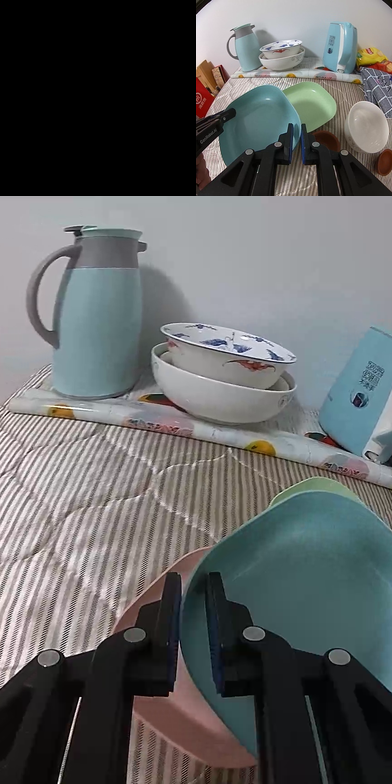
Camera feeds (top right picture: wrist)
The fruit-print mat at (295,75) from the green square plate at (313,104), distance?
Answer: 130 mm
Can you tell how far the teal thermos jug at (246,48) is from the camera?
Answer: 335 mm
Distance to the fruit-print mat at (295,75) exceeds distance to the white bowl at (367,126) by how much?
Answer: 141 mm
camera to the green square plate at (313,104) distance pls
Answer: 256 mm
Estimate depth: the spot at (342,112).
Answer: 227 mm
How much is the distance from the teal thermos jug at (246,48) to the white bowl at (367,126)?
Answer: 531 mm
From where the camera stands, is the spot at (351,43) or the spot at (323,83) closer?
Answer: the spot at (351,43)
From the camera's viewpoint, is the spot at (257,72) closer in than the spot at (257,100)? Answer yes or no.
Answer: no
